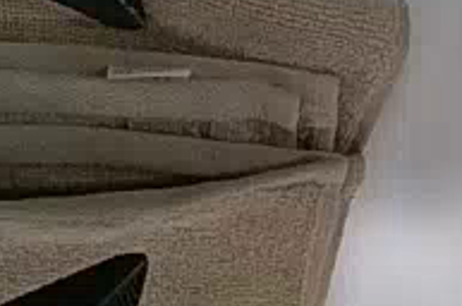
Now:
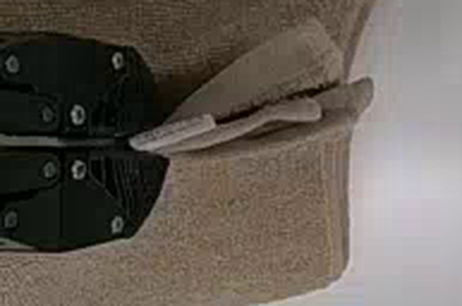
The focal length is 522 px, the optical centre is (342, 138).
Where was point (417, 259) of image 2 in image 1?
out of view
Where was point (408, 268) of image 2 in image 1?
out of view
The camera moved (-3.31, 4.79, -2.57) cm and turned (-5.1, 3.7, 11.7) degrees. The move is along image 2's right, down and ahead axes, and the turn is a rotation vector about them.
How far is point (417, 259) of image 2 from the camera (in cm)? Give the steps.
In image 1: out of view, so can't triangulate
Depth by eye ≈ 38.9 cm
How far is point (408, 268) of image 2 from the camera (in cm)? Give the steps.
In image 1: out of view, so can't triangulate
Depth by eye ≈ 39.0 cm
